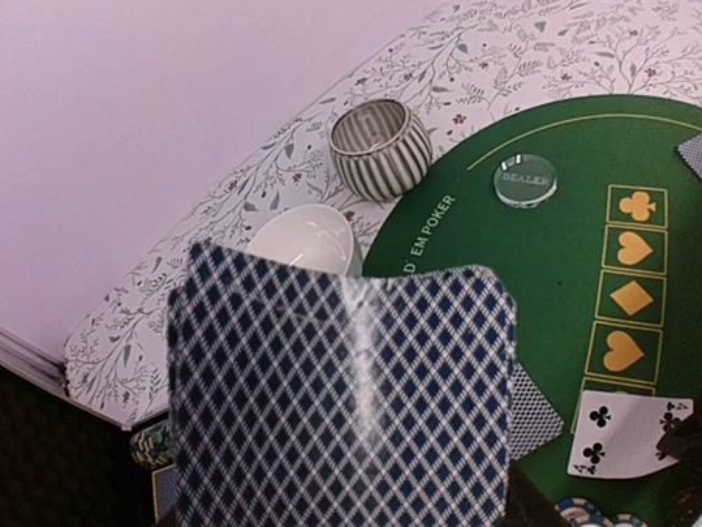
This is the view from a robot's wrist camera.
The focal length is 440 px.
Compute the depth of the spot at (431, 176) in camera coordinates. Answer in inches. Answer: Roughly 17.6 inches.
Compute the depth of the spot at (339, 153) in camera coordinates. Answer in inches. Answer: Roughly 16.1 inches.
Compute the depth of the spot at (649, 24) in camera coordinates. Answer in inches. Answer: Roughly 17.1 inches.
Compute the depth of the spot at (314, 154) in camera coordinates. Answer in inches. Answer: Roughly 21.8 inches.
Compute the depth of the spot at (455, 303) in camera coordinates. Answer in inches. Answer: Roughly 2.8 inches.
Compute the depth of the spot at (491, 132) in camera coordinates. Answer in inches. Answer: Roughly 17.6 inches.
